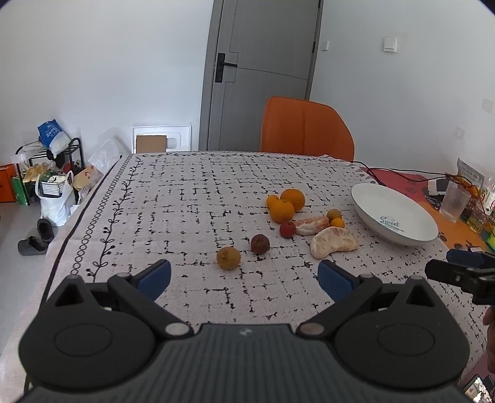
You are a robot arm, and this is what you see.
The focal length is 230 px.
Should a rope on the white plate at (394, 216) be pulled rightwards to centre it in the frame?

no

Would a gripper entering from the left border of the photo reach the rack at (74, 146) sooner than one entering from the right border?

yes

